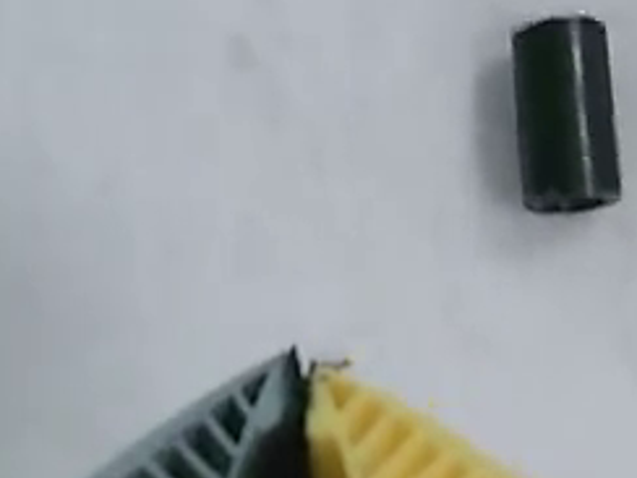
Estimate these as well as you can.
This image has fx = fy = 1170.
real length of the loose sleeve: 3.7 centimeters
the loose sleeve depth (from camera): 21.8 centimeters
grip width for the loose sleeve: 1.9 centimeters
